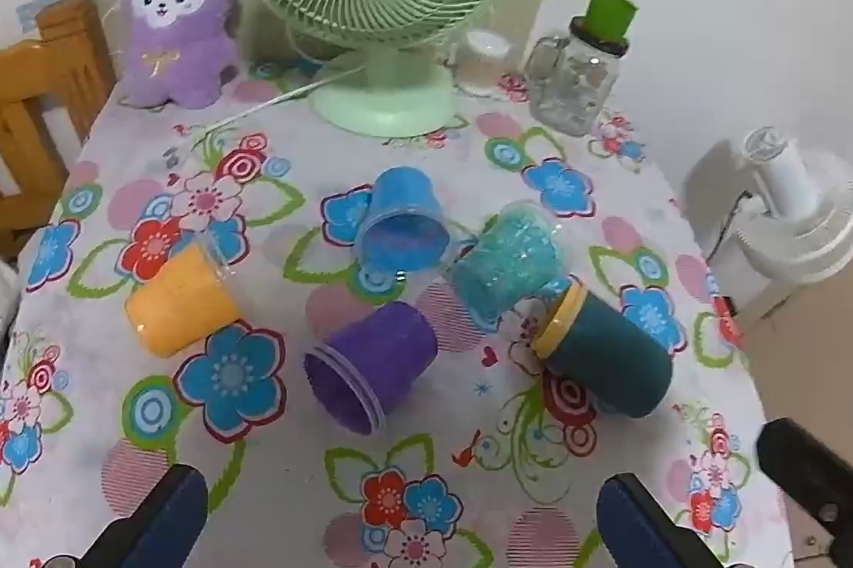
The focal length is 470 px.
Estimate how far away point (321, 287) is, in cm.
37.4
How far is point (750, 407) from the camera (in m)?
0.38
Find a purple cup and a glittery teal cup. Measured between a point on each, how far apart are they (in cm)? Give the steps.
Purple cup: at (369, 364), depth ≈ 27.5 cm
Glittery teal cup: at (510, 268), depth ≈ 34.0 cm
Difference in the image plane ≈ 12.0 cm
Depth difference = 34.0 - 27.5 = 6.5 cm
Straight-line distance = √(difference in the image plane² + depth difference²) = √(12.0² + 6.5²) = 13.6 cm
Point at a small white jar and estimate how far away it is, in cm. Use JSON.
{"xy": [483, 62], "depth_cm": 49.0}
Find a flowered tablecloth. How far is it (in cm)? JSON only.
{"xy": [365, 536], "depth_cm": 29.0}
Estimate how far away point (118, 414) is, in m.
0.30
